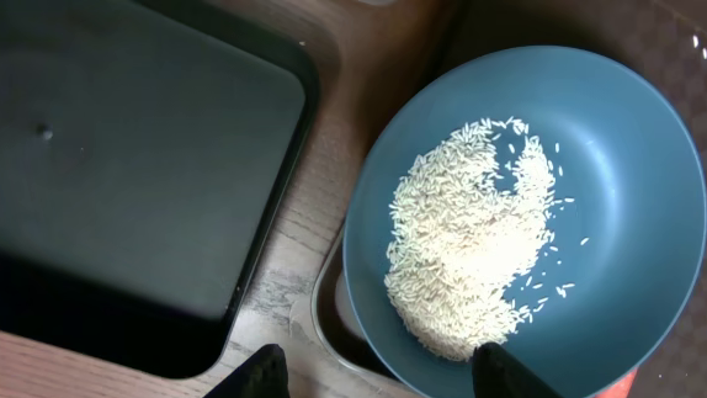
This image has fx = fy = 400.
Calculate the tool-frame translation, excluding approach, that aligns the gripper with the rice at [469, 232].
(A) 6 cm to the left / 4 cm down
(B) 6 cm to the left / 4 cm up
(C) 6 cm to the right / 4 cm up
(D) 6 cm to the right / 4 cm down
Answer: D
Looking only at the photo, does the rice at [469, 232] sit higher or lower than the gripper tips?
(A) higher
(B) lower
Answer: A
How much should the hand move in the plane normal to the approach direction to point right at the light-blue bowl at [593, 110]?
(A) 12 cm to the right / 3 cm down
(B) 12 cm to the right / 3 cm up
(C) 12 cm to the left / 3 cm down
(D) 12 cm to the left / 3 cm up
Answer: B
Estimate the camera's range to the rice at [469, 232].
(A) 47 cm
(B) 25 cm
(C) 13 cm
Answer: B
